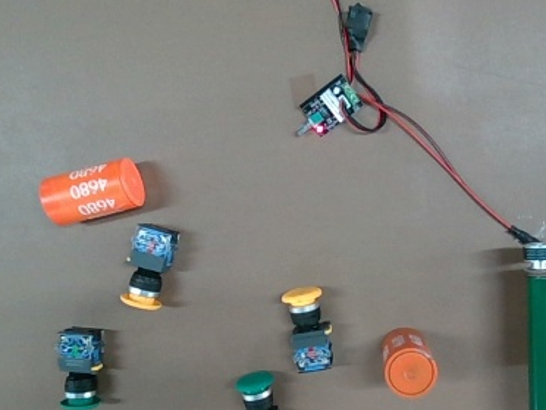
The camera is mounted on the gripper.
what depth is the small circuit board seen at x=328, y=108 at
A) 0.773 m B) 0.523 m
B) 0.523 m
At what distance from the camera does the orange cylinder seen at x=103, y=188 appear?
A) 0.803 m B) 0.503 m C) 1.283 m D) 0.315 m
B) 0.503 m
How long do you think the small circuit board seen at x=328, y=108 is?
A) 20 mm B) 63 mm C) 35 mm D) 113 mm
B) 63 mm
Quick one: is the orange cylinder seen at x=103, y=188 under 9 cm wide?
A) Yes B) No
A) Yes
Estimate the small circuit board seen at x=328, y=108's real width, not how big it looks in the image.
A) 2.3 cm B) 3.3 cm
B) 3.3 cm
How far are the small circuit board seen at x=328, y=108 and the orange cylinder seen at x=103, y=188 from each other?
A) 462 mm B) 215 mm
B) 215 mm
